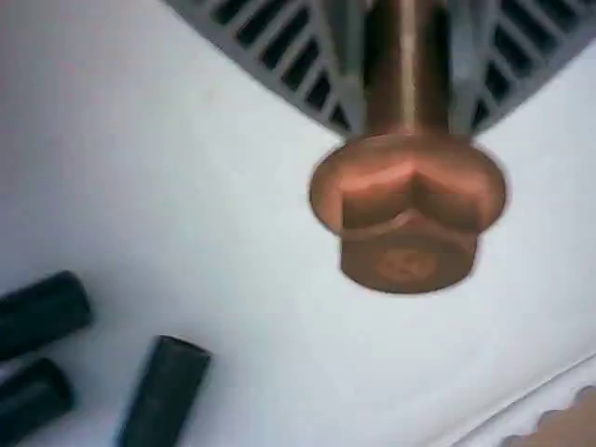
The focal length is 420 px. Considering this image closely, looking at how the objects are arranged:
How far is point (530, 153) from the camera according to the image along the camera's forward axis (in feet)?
0.873

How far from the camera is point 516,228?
0.270 meters

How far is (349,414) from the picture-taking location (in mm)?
281

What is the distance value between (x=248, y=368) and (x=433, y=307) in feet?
0.422

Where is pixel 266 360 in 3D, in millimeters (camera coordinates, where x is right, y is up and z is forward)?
(-14, -96, 284)

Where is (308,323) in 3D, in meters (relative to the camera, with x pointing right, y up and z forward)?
(0.014, -0.070, 0.281)

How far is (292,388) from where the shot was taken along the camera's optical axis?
283 millimetres

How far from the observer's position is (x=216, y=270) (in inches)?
11.18

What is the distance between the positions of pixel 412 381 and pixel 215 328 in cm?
13.4

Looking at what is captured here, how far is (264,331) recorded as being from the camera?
0.931 feet

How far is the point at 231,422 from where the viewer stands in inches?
11.34

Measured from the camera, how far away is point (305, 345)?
28.2 centimetres

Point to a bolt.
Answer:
[407,210]

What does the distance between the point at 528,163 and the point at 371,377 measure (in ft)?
0.555

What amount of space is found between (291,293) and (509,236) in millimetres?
145
